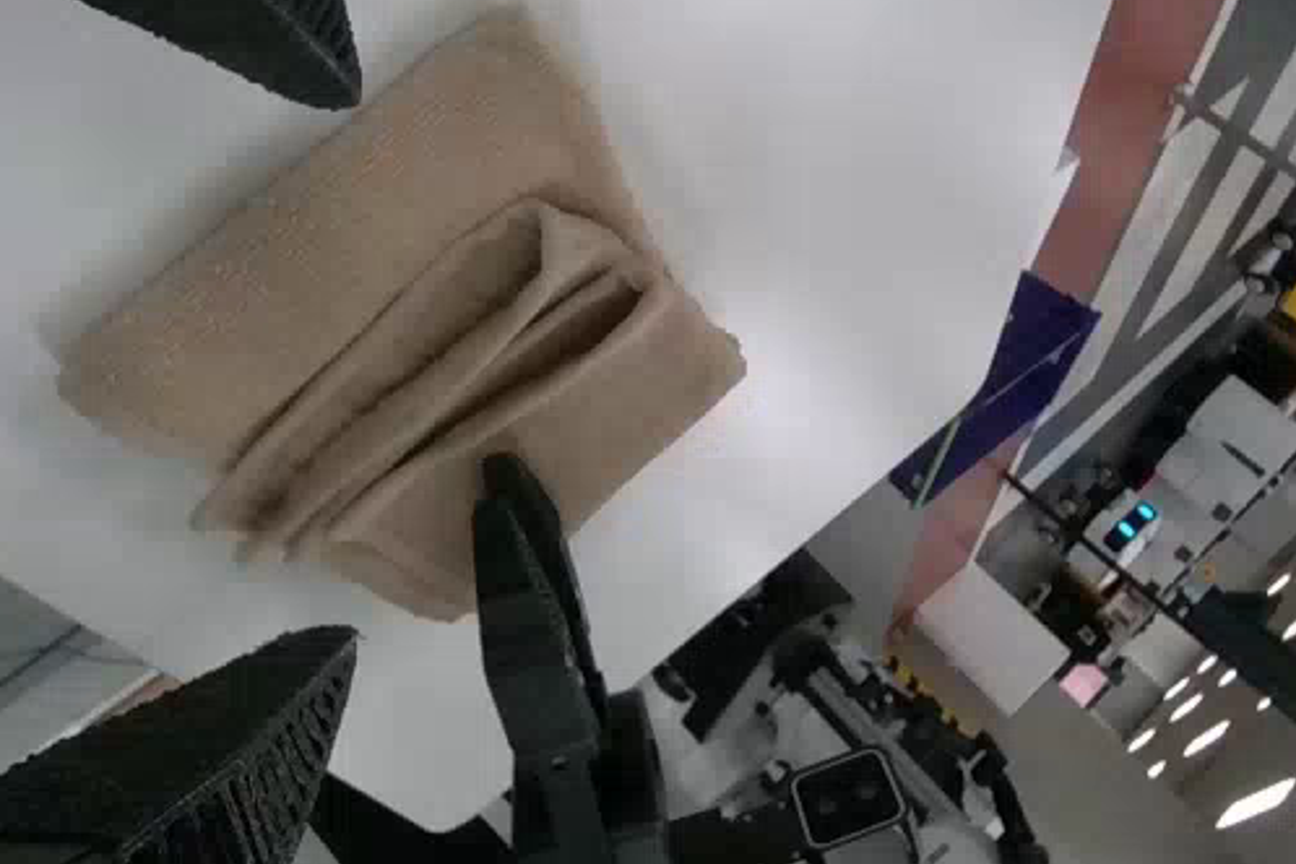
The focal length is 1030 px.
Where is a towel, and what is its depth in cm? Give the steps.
Location: (352, 324)
Edges: (209, 525), (625, 191)
Span in pixels = sqrt((625 - 209)**2 + (525 - 191)**2) = 533 px
True span ~ 18.8 cm
Distance = focal length * true span / span in pixels = 1030 * 18.8 / 533 = 36.3 cm
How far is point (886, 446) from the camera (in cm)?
88.1
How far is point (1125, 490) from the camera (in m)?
8.338
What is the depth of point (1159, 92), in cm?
346.3
